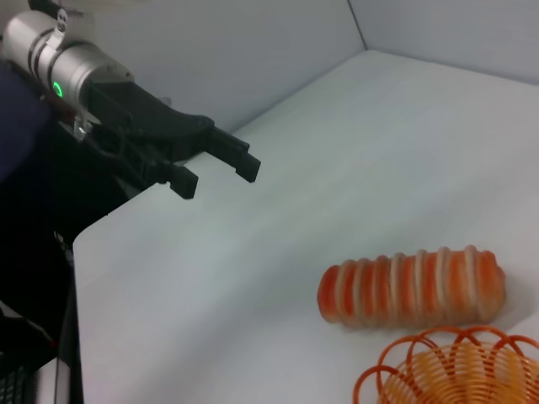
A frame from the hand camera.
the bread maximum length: 5.5 inches
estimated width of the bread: 2.1 inches
